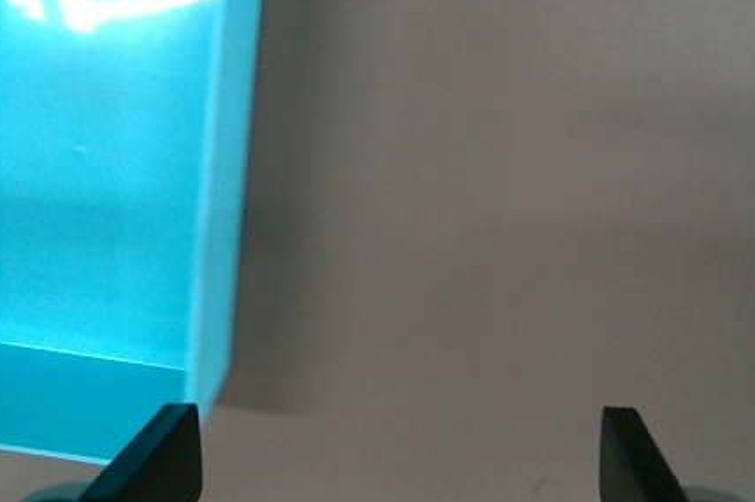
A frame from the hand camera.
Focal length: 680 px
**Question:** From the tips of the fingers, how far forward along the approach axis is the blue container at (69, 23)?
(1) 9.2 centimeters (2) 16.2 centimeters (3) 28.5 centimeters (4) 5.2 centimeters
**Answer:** 3

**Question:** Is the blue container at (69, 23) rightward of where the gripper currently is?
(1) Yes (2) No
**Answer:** 2

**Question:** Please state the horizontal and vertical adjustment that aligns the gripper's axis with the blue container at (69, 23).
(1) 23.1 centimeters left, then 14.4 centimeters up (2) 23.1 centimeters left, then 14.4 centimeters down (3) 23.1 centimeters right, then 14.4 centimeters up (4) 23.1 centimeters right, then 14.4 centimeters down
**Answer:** 1

